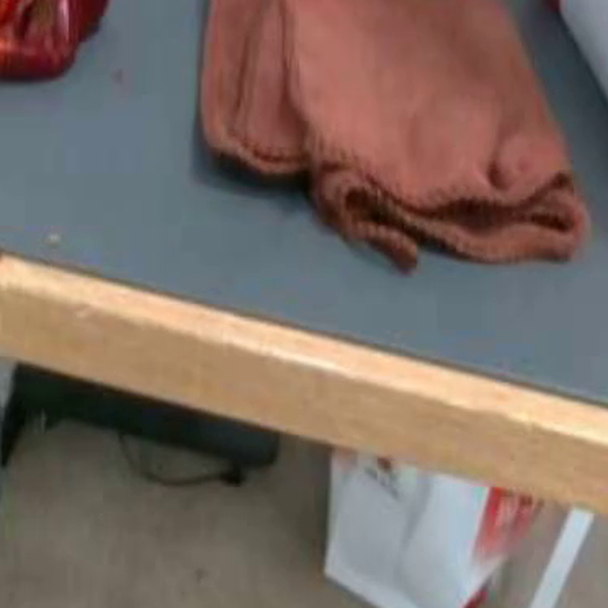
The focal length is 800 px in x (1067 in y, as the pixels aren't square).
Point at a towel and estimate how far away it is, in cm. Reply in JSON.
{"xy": [393, 110], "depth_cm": 32.3}
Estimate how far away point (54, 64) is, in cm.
31.8
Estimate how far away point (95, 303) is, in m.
0.24
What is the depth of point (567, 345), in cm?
25.5
